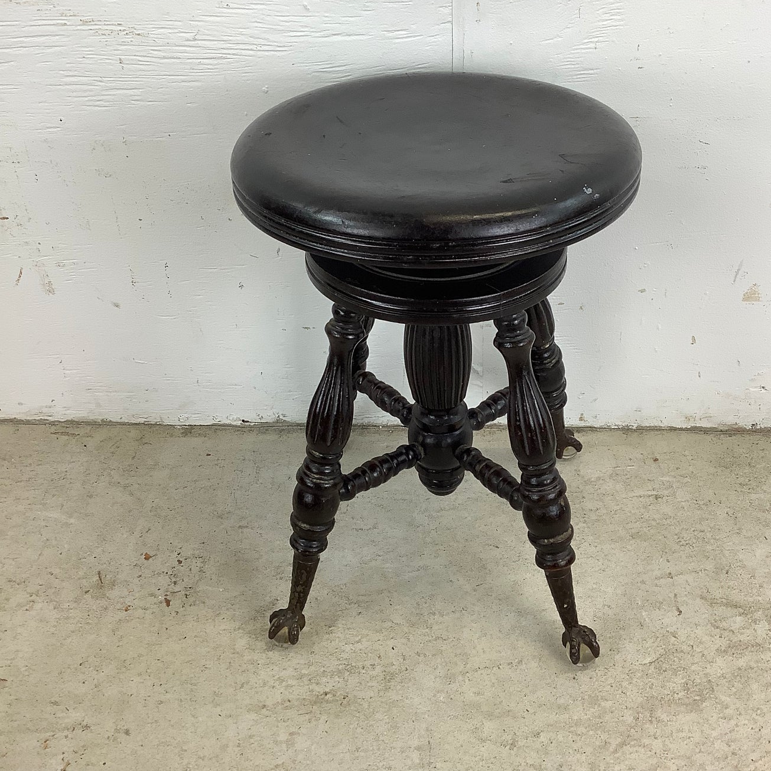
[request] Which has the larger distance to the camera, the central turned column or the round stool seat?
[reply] The central turned column.
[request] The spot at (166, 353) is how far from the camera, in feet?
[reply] Around 5.3 ft.
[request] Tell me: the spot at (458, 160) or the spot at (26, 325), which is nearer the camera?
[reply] The spot at (458, 160).
